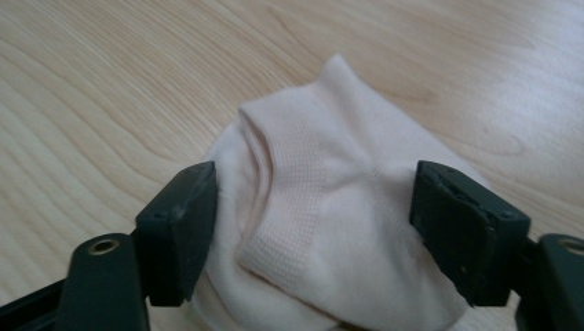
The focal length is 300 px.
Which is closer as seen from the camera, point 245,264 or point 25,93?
point 245,264

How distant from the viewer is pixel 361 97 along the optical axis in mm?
116

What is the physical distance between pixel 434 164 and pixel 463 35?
106 millimetres

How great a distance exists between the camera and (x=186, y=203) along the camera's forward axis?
0.229 feet

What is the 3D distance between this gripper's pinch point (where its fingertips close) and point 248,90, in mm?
56

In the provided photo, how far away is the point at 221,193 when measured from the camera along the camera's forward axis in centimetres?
9.5

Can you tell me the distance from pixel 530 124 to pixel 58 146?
0.200 metres

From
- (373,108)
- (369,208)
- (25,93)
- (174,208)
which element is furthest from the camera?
(25,93)

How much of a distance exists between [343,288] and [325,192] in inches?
1.11

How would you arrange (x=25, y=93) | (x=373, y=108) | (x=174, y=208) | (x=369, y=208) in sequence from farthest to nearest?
(x=25, y=93)
(x=373, y=108)
(x=369, y=208)
(x=174, y=208)

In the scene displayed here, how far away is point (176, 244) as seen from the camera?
6.4 cm

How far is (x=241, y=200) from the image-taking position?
9.6 centimetres

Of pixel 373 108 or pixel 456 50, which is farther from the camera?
pixel 456 50

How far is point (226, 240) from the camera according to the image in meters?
0.088

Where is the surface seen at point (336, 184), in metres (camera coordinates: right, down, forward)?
(0.014, 0.006, 0.094)

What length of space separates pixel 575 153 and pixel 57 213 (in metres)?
0.203

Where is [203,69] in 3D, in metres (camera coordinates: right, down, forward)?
(-0.043, -0.046, 0.144)

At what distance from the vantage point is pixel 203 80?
0.140m

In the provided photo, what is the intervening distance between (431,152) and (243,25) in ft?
0.383

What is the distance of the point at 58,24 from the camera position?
0.161 m

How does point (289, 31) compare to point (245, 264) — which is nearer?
point (245, 264)

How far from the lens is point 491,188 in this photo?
0.113 metres

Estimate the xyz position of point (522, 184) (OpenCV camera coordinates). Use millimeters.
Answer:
(89, 7, 114)

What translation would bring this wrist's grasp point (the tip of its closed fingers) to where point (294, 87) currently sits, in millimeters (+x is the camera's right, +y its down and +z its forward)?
(-8, -39, 12)

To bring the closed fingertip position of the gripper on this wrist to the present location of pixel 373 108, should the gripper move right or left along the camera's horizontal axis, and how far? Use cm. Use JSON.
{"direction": "right", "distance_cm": 2.2}

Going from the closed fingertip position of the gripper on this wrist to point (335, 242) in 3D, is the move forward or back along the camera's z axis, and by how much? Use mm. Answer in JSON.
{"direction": "back", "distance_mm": 27}

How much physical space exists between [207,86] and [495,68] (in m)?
0.137
